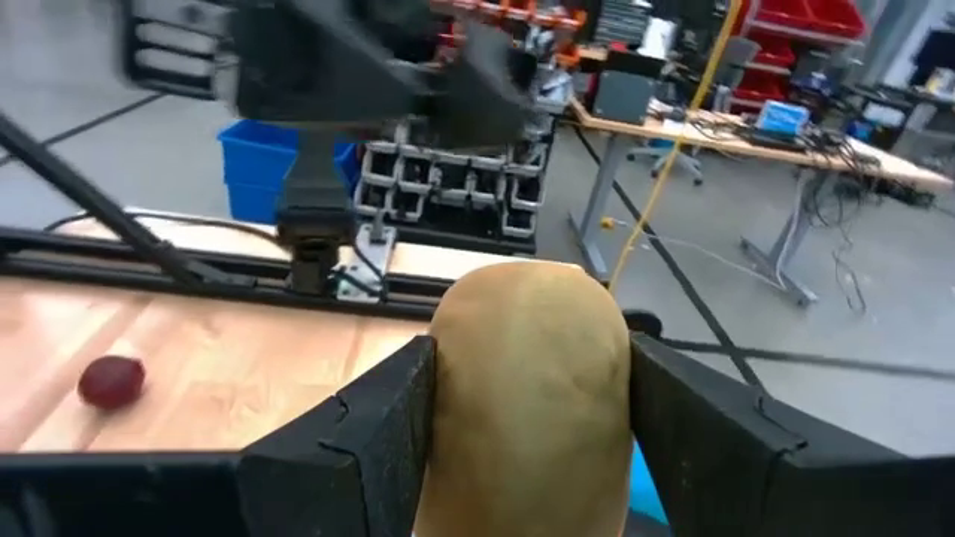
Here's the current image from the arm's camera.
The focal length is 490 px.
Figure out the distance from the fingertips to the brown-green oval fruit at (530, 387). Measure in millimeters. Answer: 20 mm
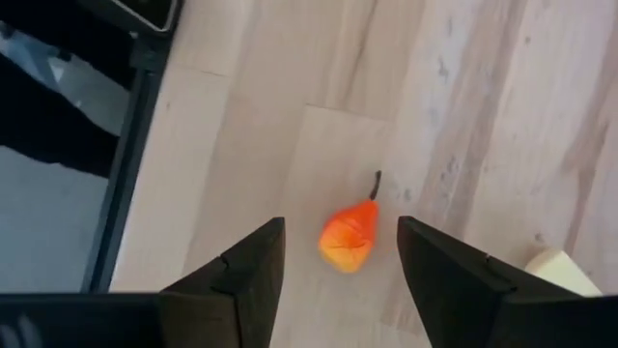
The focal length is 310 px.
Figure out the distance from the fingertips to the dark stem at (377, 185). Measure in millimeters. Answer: 60 mm
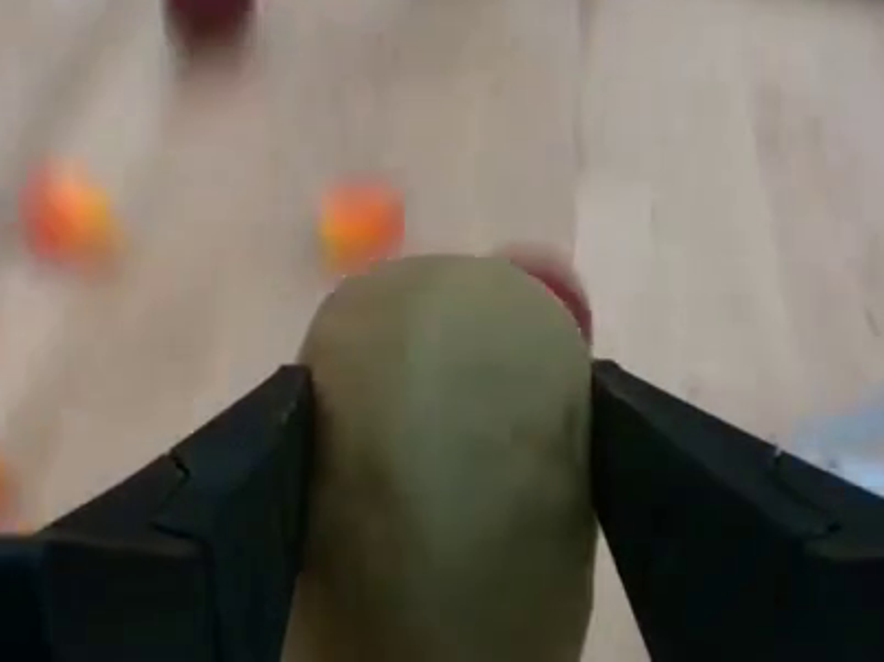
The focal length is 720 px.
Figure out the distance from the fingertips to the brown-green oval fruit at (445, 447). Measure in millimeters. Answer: 19 mm
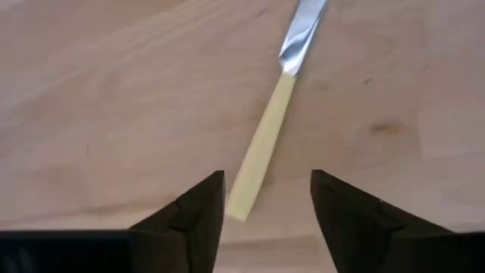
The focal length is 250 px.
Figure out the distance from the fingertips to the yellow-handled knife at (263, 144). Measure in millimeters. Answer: 70 mm
